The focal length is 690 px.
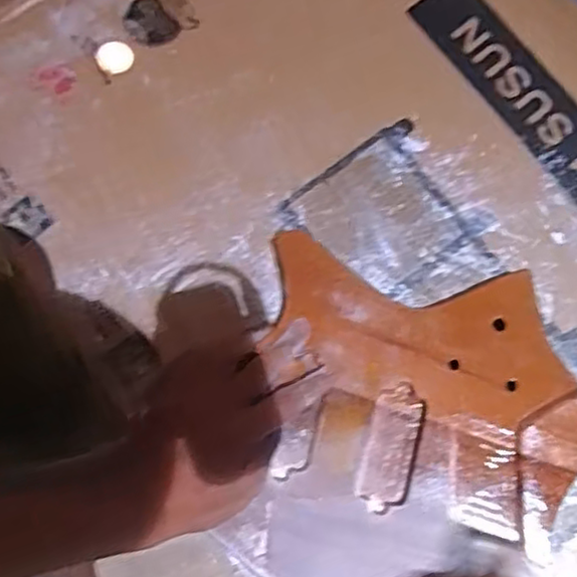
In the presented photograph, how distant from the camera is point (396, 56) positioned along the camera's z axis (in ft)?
2.056

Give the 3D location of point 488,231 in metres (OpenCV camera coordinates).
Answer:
(0.171, -0.049, 0.575)

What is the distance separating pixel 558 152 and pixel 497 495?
29.8 centimetres

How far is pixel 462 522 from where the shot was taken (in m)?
0.479

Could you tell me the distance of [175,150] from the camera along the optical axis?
2.088 ft

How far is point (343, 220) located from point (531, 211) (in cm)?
16.1

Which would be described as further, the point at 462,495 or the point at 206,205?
the point at 206,205

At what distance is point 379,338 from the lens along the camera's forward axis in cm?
52.3

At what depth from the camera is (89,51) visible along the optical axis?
2.190 feet

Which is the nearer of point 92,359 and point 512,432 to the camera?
point 512,432

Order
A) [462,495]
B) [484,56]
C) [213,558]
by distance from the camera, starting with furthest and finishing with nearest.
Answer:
[484,56]
[213,558]
[462,495]

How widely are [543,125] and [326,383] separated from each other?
297mm

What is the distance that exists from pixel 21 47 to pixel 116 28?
83 millimetres

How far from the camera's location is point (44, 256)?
2.033 feet

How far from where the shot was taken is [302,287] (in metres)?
0.538

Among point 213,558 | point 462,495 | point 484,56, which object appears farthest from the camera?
point 484,56

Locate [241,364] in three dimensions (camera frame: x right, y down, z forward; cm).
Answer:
(-3.1, 5.6, 51.0)

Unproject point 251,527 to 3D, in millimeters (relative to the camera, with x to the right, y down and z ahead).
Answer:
(-24, 172, 499)

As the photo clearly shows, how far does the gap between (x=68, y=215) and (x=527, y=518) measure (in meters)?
0.448

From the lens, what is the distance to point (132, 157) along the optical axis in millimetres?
641

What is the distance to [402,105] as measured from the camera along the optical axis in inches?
24.07

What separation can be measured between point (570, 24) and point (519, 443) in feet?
1.214
